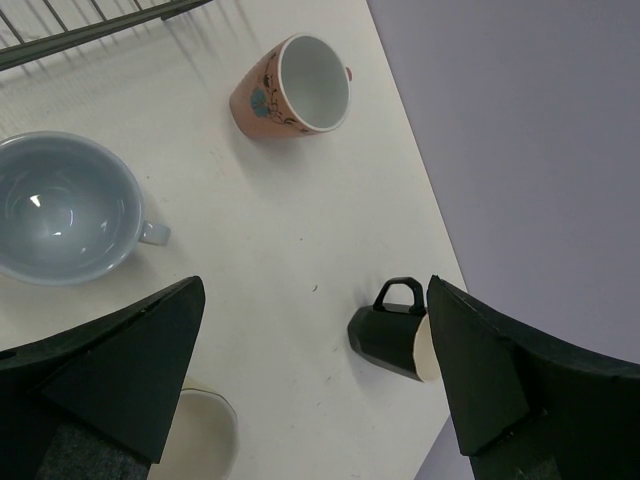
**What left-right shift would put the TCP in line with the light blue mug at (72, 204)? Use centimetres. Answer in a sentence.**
Taken left-right from the claw, the light blue mug at (72, 204) is located 18 centimeters to the left.

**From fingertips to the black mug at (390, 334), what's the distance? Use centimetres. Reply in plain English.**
Distance from the fingertips to the black mug at (390, 334): 32 centimeters.

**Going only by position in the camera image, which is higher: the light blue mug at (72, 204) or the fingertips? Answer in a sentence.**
In the camera image, the light blue mug at (72, 204) appears higher than the fingertips.

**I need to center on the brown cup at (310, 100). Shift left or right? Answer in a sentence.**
To grasp the brown cup at (310, 100), the jaws have to slide left.

